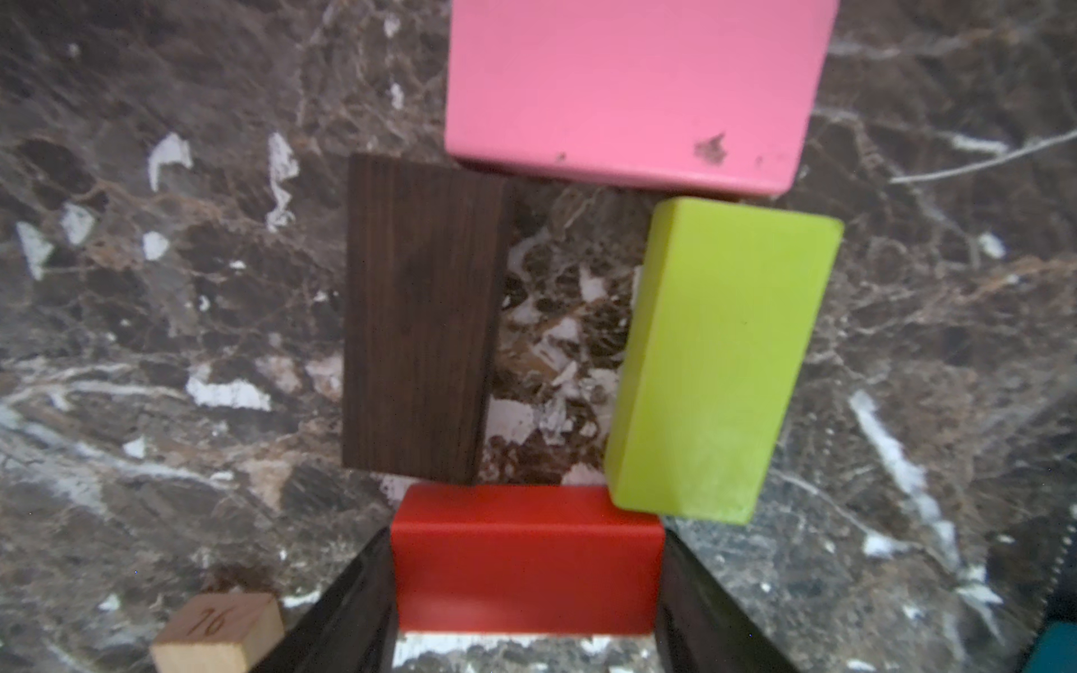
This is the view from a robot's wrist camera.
the dark brown block at x=428, y=216 width estimate (inches):
1.1
front-most of the marble at x=174, y=482, the lime green block at x=738, y=264:
lime green block
the dark brown block at x=428, y=216 length estimate (inches):
2.3
more distant: the dark brown block at x=428, y=216 or the tan block at x=222, y=632:
tan block
